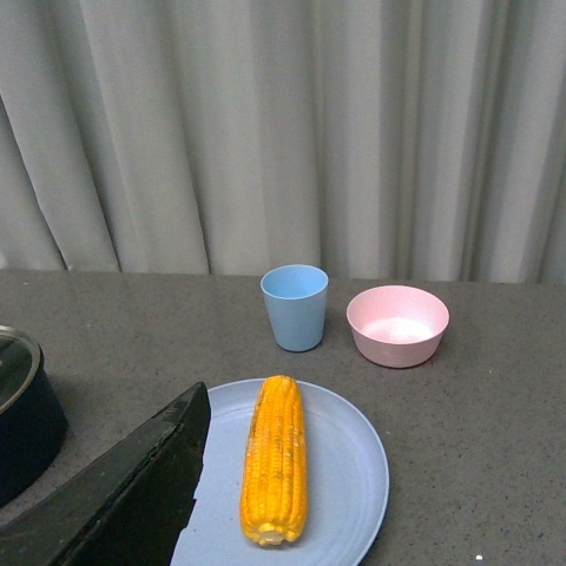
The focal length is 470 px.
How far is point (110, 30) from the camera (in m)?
0.546
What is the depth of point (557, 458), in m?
0.425
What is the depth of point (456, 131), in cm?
61.5
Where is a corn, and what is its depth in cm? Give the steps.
Pixel: (274, 458)
Edge pixels: (244, 461), (307, 461)
Size in the image = 307 - 244 = 63 px
Actual size: about 4.9 cm
Depth = focal length * actual size / size in the image = 470 * 4.9 / 63 = 36.6 cm
